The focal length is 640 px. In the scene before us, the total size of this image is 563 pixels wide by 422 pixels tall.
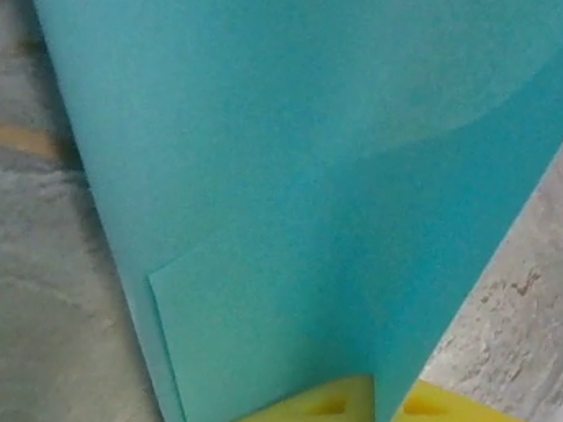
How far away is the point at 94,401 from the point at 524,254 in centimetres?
11.1

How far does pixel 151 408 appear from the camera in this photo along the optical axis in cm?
7.8

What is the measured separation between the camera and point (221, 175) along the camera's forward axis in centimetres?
7.9

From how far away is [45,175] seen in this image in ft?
0.214

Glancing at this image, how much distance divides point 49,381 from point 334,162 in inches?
1.77

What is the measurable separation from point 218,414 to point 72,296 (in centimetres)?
2.5

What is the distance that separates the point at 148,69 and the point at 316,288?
0.038 meters

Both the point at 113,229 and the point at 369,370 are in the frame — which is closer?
the point at 113,229

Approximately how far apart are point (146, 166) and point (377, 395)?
41mm

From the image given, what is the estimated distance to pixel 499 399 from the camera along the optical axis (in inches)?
5.86

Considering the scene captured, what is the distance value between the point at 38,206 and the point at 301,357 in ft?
0.133

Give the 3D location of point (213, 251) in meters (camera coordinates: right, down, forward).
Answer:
(-0.008, 0.005, 0.079)

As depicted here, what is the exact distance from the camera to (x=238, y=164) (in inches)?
3.14

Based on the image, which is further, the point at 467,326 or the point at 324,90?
the point at 467,326

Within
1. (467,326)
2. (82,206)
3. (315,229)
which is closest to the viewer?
(82,206)

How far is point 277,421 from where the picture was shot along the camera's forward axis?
0.255 feet

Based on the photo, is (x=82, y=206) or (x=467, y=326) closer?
(x=82, y=206)

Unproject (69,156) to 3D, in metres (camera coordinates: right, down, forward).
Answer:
(-0.021, -0.006, 0.067)

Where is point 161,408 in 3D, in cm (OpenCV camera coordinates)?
(-1.4, 2.3, 7.8)

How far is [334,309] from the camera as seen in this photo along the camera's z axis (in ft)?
0.300

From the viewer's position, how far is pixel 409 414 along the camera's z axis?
7.8cm

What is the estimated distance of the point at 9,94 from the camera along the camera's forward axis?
0.062 metres

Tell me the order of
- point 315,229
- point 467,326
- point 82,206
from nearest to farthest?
point 82,206, point 315,229, point 467,326
